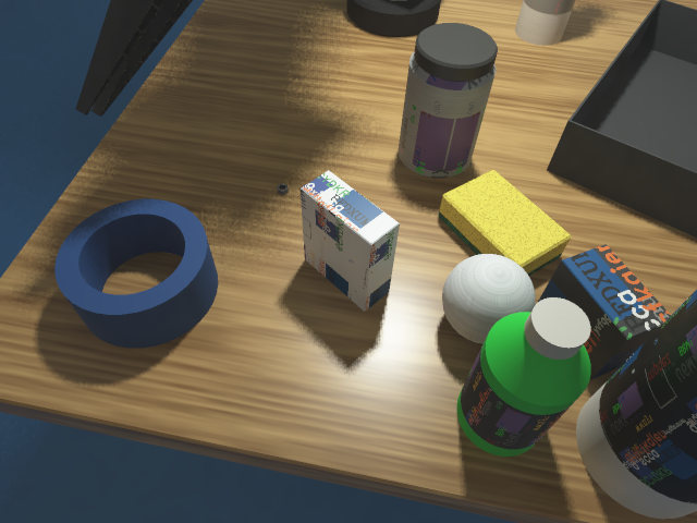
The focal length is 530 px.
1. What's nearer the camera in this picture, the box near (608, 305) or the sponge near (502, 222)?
the box
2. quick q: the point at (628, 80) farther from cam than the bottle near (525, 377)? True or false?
true
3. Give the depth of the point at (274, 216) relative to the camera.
around 18.9 in
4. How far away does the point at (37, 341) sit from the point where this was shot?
around 15.6 in
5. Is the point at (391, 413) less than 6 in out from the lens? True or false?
false
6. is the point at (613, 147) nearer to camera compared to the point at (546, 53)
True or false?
true
